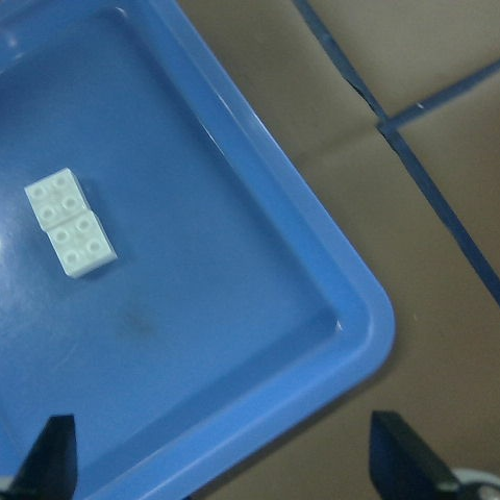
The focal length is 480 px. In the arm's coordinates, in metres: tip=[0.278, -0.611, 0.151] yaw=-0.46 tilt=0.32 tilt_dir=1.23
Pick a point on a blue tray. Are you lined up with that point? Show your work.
Blue tray: at (236, 315)
Where the gripper would land: (215, 390)
Offset right in the image ≈ 0.016 m
Offset up in the image ≈ 0.047 m
Image right, in the arm's axes = (cos(yaw), sin(yaw)) = (cos(-0.46), sin(-0.46)) = (0.896, -0.444)
Image up, in the arm's axes = (-sin(yaw), cos(yaw)) = (0.444, 0.896)
Move = offset right · image right + offset up · image up = 0.016 · (0.896, -0.444) + 0.047 · (0.444, 0.896) = (0.035, 0.035) m
Target = tip + move = (0.278, -0.611) + (0.035, 0.035) = (0.313, -0.576) m
Distance to move = √(0.035² + 0.035²) = 0.049 m
Lined up (within 0.02 m)? 0.049 ≥ 0.02, so no
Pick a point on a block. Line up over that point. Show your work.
Block: at (79, 240)
Where the gripper would land: (215, 390)
Offset right in the image ≈ -0.083 m
Offset up in the image ≈ 0.095 m
Image right, in the arm's axes = (cos(yaw), sin(yaw)) = (cos(-0.46), sin(-0.46)) = (0.896, -0.444)
Image up, in the arm's axes = (-sin(yaw), cos(yaw)) = (0.444, 0.896)
Move = offset right · image right + offset up · image up = -0.083 · (0.896, -0.444) + 0.095 · (0.444, 0.896) = (-0.032, 0.122) m
Target = tip + move = (0.278, -0.611) + (-0.032, 0.122) = (0.246, -0.489) m
Distance to move = √((-0.032)² + 0.122²) = 0.126 m
Lined up already (within 0.02 m)? 0.126 ≥ 0.02, so no
